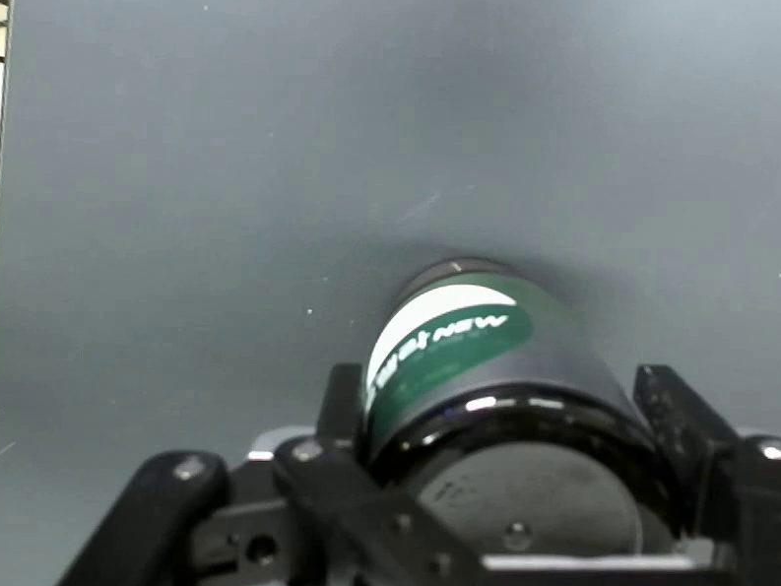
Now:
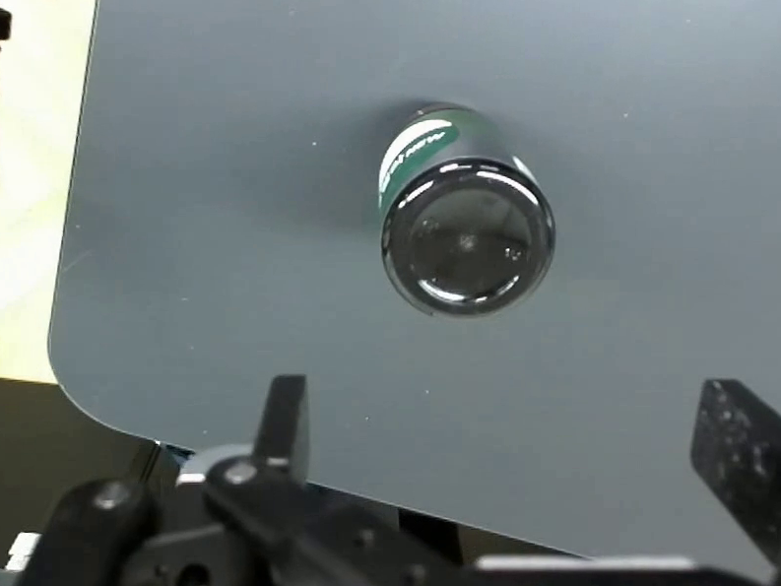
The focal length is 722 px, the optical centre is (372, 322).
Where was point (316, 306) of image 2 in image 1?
hidden
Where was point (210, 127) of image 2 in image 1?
[164, 288]
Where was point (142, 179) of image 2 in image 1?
[78, 353]
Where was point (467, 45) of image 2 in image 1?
[525, 177]
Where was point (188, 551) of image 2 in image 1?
on the gripper
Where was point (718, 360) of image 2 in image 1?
out of view
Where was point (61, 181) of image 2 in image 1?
hidden
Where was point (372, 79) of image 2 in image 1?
[387, 224]
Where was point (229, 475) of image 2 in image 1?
on the gripper
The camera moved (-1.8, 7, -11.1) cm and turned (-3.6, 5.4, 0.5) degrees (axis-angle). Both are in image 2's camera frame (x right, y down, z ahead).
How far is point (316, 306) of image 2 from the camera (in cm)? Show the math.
In image 1: hidden, so can't triangulate
Depth ≈ 41.0 cm
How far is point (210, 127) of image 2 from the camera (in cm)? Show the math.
In image 1: (164, 288)
Lens distortion: small
With the camera's turn undone = (164, 288) rotated by (3.6, -5.4, -0.5) degrees = (86, 243)
Shift in x = 86 − 210 = -124 px
Pixels from centre = 86 − 372 = -286 px
Depth = (focal length × move right − pixels from centre × move ahead) / shift = (722 × (-1.8) − (-286) × (-11.1)) / (-124) = (-1299.6 − 3174.6) / (-124) = -4474.2 / (-124) = 36.1 cm
